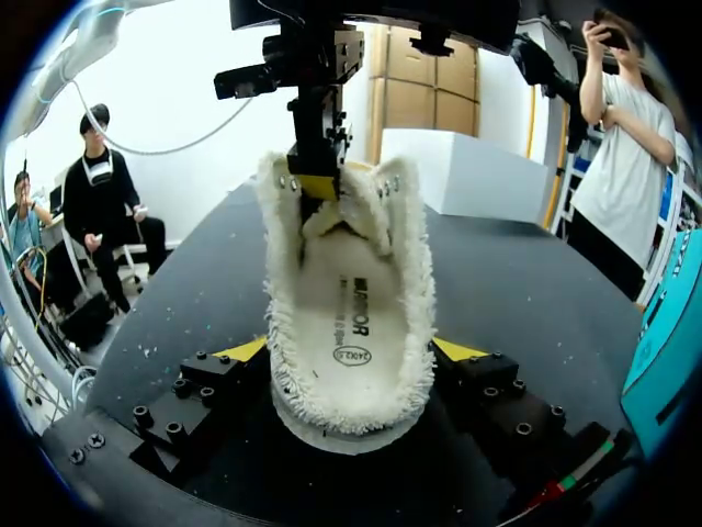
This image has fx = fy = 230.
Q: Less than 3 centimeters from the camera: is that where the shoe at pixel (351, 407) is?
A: no
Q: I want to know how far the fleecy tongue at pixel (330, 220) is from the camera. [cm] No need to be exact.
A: 16 centimeters
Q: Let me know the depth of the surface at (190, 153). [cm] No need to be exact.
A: 120 centimeters
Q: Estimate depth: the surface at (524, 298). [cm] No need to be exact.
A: 18 centimeters
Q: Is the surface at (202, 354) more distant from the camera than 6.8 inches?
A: no
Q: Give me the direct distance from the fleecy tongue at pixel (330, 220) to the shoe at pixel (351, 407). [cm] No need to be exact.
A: 12 centimeters
